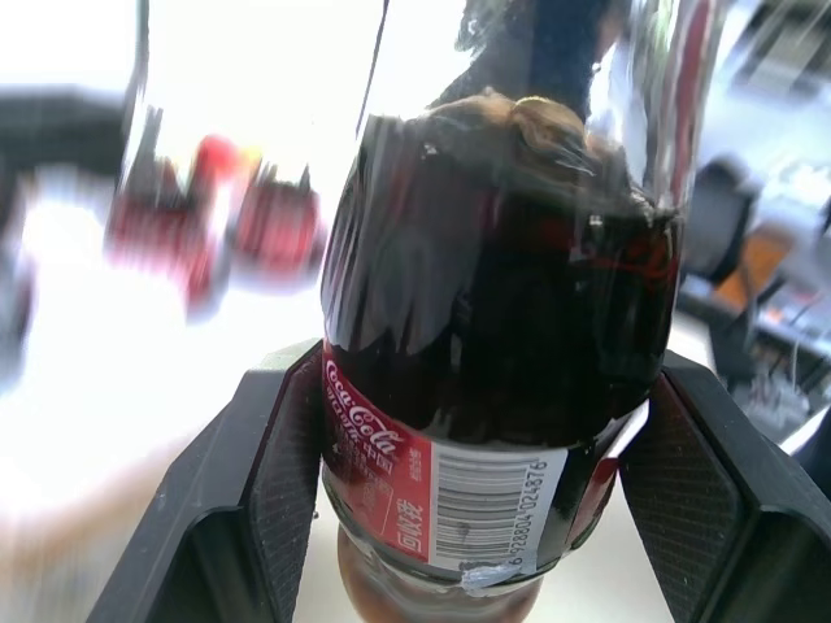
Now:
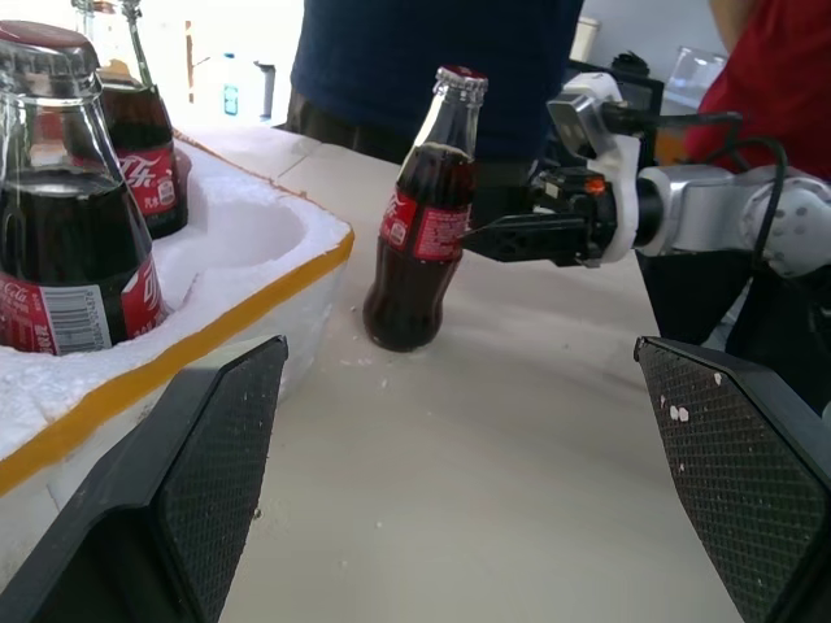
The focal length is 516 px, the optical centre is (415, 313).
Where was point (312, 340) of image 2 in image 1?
hidden
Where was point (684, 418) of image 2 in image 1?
on the gripper
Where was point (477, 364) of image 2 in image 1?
hidden
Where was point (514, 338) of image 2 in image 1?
hidden
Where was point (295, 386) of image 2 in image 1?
hidden
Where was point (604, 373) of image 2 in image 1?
hidden
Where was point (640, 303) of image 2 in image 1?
hidden
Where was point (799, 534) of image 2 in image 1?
on the gripper
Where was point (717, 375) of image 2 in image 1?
on the gripper
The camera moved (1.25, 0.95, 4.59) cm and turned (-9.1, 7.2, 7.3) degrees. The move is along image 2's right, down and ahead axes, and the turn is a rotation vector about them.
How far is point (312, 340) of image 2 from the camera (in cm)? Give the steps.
In image 1: hidden, so can't triangulate
Estimated depth ~ 28.6 cm
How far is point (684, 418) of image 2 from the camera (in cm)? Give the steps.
In image 1: it moves with the camera, so can't triangulate
Estimated depth ~ 8.5 cm
